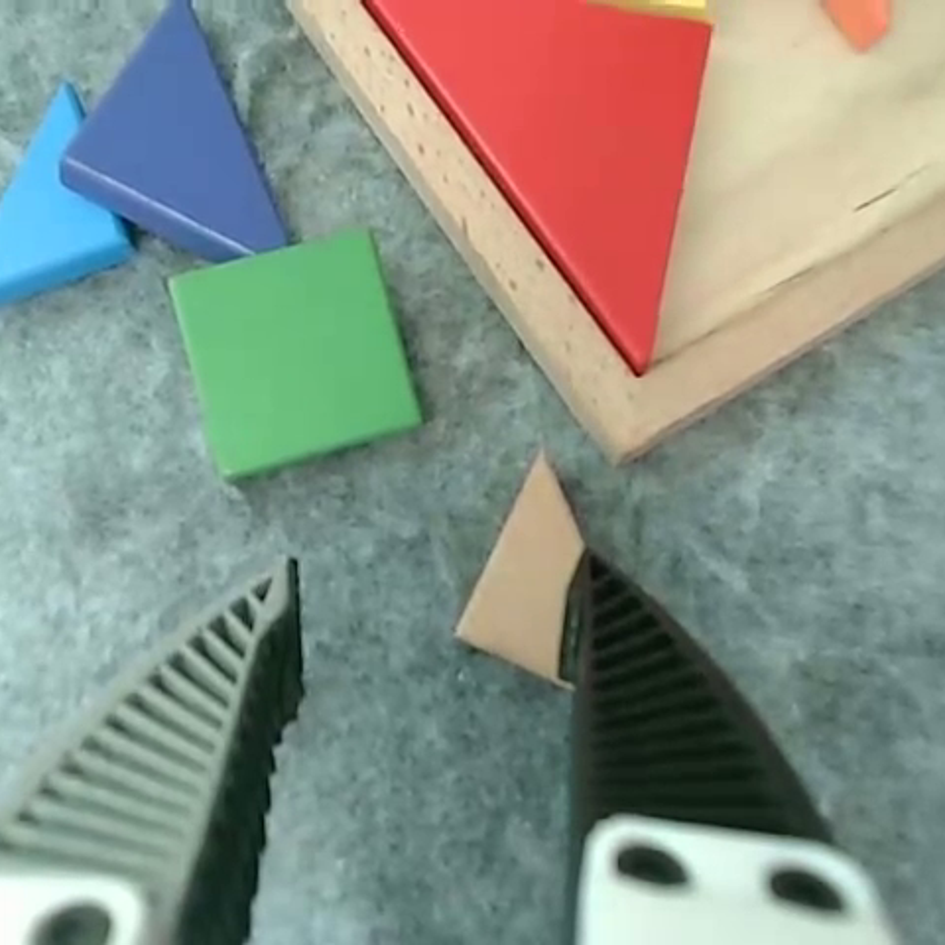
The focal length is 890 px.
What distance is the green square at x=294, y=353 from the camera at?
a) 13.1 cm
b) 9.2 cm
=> a
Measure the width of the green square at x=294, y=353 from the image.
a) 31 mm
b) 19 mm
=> a
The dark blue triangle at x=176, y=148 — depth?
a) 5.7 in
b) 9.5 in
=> a
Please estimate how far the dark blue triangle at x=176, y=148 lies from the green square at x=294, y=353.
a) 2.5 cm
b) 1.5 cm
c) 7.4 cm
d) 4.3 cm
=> d
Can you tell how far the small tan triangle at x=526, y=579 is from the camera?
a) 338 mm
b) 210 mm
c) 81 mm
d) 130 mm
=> d
